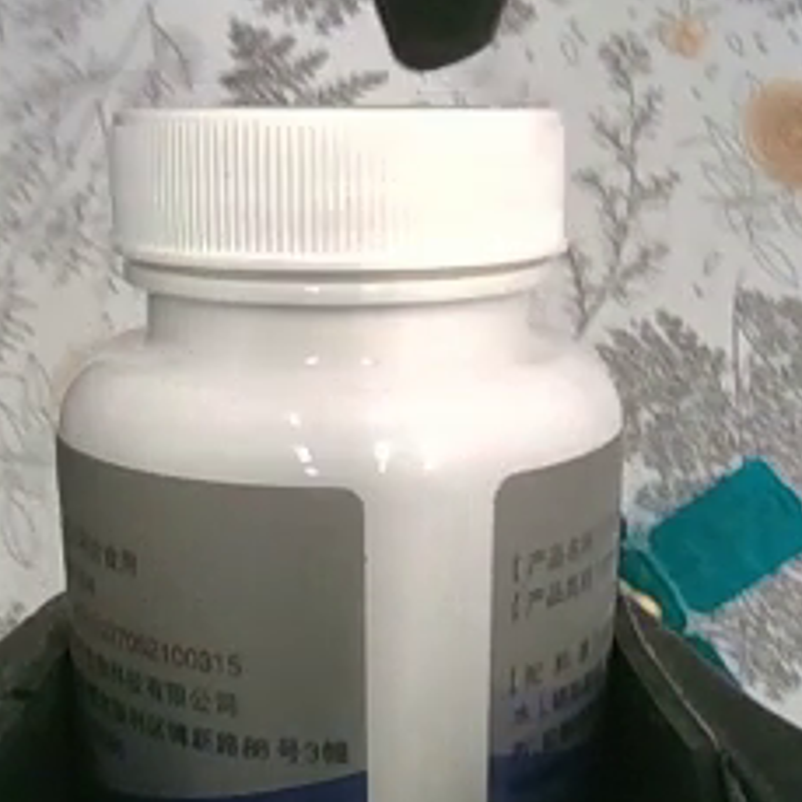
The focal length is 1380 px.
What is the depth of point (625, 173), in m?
0.442
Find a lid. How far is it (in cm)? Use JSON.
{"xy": [232, 187], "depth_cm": 10.3}
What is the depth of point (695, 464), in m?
0.409
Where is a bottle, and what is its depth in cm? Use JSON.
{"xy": [341, 478], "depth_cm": 10.2}
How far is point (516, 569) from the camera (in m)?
0.108
